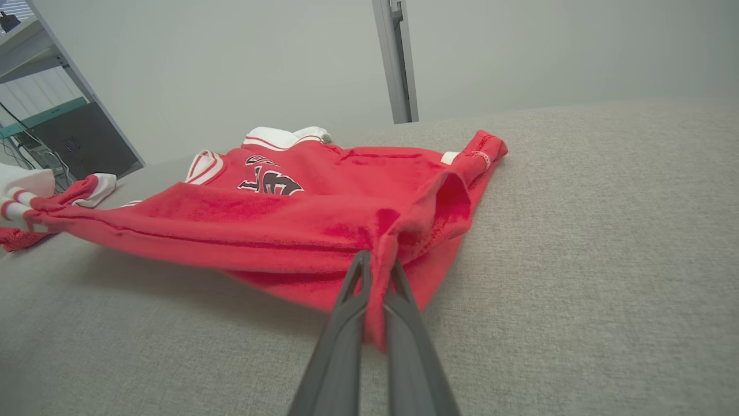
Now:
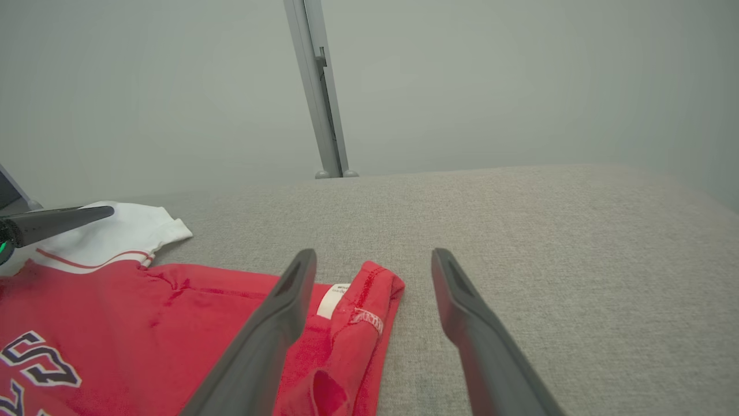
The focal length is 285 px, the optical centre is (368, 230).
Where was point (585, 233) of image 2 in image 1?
[672, 144]
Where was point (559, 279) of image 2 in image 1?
[643, 176]
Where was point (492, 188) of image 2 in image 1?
[576, 116]
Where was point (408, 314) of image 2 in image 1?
[501, 199]
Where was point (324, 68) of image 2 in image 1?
[400, 22]
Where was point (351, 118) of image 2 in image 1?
[424, 72]
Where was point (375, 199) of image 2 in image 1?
[459, 130]
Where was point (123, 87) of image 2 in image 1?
[220, 57]
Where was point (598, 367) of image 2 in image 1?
[677, 231]
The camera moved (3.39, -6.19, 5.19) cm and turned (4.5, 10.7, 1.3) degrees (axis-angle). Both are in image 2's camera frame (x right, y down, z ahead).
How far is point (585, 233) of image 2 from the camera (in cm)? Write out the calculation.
Match in image 1: (672, 144)
Lens distortion: too large to triangulate
Depth by eye ≈ 23.6 cm
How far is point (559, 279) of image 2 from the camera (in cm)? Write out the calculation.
Match in image 1: (643, 176)
Lens distortion: too large to triangulate
Depth by eye ≈ 19.7 cm
